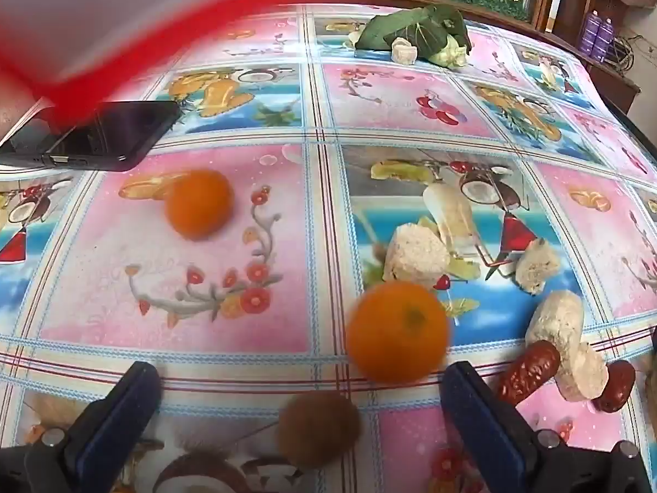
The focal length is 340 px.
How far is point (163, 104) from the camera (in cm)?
21.5
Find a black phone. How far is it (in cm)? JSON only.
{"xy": [117, 137], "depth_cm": 19.1}
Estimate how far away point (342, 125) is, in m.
0.21
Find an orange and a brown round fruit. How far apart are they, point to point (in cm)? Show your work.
Orange: at (398, 324), depth ≈ 9.3 cm
Brown round fruit: at (319, 426), depth ≈ 10.2 cm
Gap in the image plane ≈ 4.2 cm
Depth gap = 10.2 - 9.3 = 0.9 cm
Total distance = sqrt(gap in the image plane^2 + depth gap^2) = sqrt(4.2^2 + 0.9^2) = 4.3 cm
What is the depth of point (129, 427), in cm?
8.2
